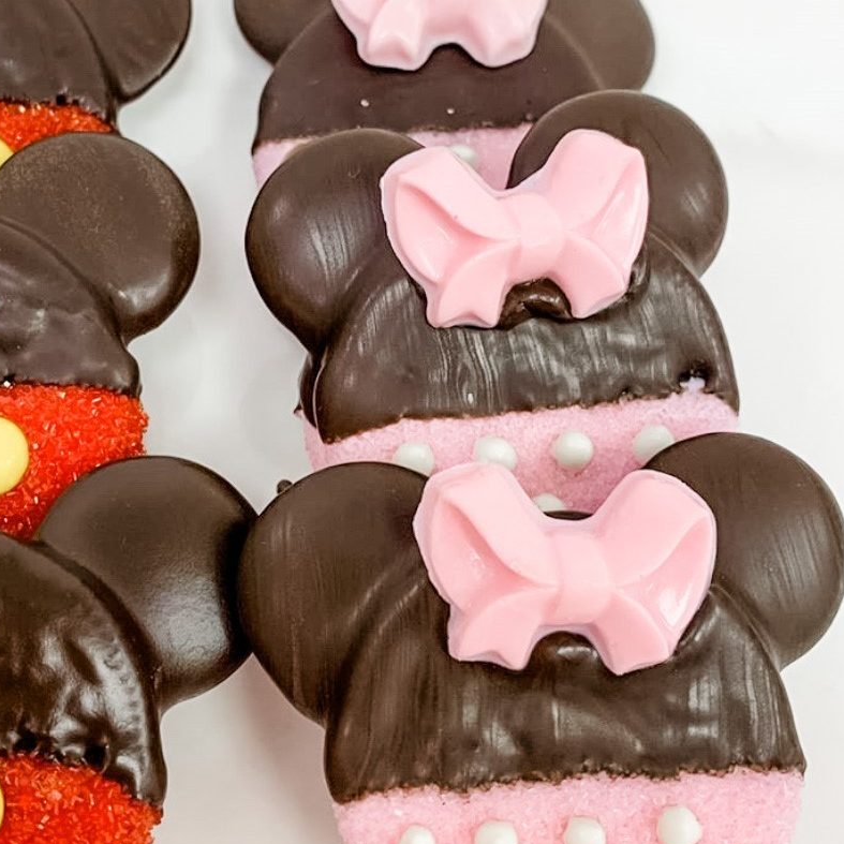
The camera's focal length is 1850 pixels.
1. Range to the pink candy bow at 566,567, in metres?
Estimated at 0.192 metres.
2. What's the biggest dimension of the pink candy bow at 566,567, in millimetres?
Looks like 30 millimetres.
